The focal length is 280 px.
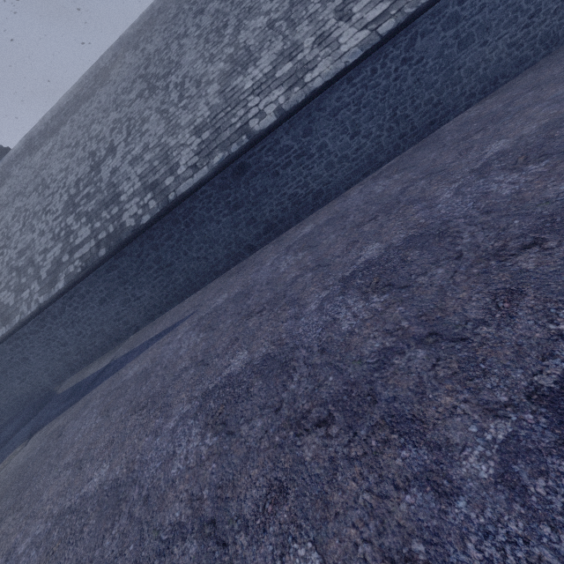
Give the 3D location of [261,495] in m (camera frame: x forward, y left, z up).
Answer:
(3.10, 0.23, -2.35)

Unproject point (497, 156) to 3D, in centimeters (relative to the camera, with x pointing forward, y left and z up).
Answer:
(538, -411, 240)

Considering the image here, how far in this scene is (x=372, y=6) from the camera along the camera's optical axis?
7.41m

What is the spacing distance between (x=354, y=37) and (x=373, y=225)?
5315 mm

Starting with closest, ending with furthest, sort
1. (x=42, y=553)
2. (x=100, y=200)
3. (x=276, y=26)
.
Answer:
1. (x=42, y=553)
2. (x=276, y=26)
3. (x=100, y=200)

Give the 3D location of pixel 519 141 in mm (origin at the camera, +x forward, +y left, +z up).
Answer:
(5316, -4477, 2650)

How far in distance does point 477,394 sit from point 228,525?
2912mm

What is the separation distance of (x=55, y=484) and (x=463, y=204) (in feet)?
32.0

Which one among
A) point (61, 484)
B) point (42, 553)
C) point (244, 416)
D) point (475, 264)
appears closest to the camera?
point (475, 264)

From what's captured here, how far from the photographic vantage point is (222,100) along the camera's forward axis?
8797 millimetres

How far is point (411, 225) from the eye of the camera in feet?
17.6

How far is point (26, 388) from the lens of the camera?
12.3 metres

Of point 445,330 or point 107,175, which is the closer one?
point 445,330

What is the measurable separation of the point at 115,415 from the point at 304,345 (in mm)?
5294

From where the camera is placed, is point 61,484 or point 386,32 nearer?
point 61,484

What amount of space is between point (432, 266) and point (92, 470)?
7.23m

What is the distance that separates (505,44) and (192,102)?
906cm

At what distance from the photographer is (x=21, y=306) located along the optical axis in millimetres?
10680

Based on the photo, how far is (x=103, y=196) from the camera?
397 inches

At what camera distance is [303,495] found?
284 cm

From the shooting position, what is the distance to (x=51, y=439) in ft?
26.3

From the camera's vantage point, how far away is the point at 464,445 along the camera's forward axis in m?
2.38

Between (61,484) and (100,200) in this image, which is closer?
(61,484)
